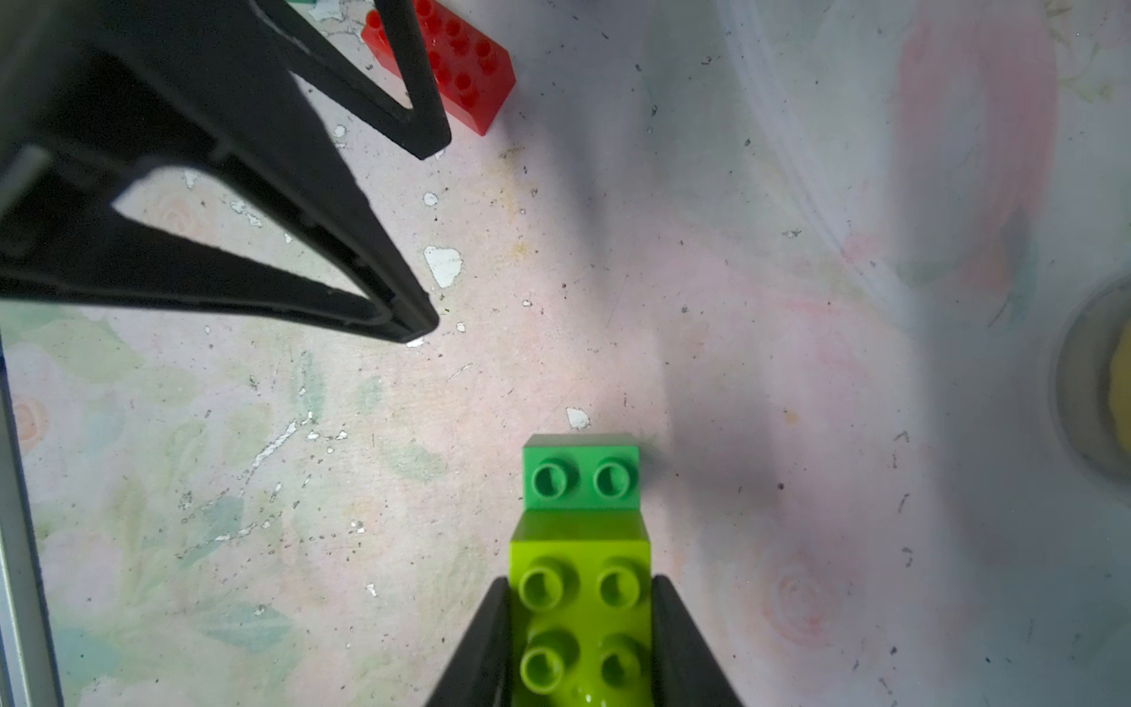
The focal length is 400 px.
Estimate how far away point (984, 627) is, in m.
0.202
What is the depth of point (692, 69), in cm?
20.3
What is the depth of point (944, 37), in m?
0.201
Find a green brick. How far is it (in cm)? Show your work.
Location: (579, 469)
Edge pixels: (523, 472), (638, 472)
Apparent size = 638 - 523 = 115 px
Physical size ≈ 3.0 cm
Depth = focal length * physical size / apparent size = 400 * 3.0 / 115 = 10.4 cm
